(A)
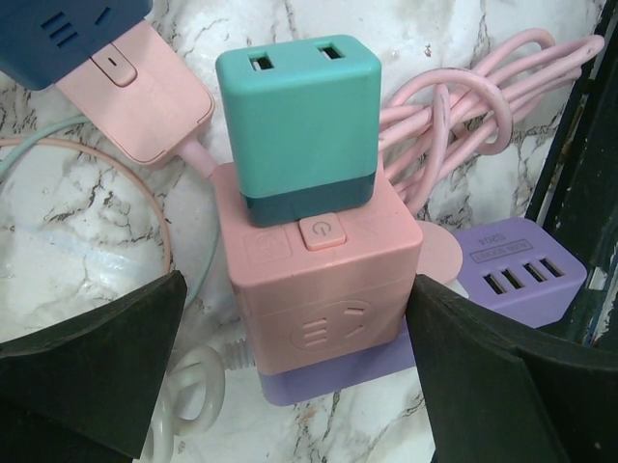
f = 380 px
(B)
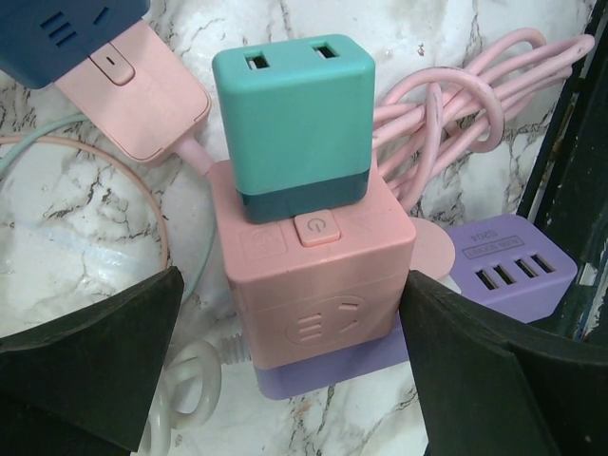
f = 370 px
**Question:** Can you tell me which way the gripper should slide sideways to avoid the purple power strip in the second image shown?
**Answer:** Left

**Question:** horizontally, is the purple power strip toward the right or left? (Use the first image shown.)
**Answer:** Right

